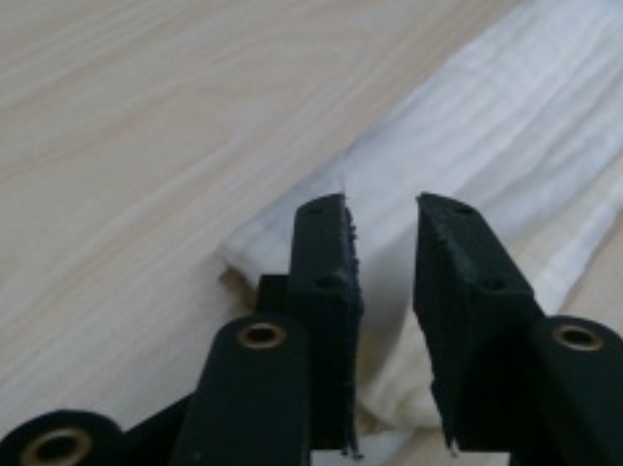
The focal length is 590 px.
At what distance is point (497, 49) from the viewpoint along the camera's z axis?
20.0 centimetres

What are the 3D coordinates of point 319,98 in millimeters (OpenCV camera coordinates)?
(3, -47, 201)

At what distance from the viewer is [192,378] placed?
0.150m

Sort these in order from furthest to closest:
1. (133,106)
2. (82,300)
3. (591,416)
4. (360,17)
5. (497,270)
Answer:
1. (360,17)
2. (133,106)
3. (82,300)
4. (497,270)
5. (591,416)

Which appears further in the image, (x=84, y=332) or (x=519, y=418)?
(x=84, y=332)

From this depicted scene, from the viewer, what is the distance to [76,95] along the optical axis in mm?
198

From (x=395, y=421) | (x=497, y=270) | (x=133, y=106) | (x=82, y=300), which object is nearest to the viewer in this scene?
(x=497, y=270)

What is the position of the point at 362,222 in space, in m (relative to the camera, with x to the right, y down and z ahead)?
(0.015, -0.003, 0.166)

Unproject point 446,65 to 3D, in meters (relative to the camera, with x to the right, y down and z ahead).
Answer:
(0.047, -0.058, 0.199)

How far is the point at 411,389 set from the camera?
0.135 meters

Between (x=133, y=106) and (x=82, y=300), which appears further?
(x=133, y=106)

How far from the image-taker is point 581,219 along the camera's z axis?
0.175 metres

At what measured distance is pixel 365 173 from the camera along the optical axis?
174mm

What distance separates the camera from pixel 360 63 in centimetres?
21.1

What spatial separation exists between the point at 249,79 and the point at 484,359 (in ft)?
0.496

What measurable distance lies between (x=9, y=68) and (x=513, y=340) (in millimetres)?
195

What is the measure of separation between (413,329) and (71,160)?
0.117 meters

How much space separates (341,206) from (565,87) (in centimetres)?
12.2

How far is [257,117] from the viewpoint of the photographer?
19.6 cm

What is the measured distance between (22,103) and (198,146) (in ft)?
0.203

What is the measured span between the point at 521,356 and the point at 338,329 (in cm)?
2.4

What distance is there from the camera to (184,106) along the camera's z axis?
0.197 m

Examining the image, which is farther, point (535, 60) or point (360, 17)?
point (360, 17)
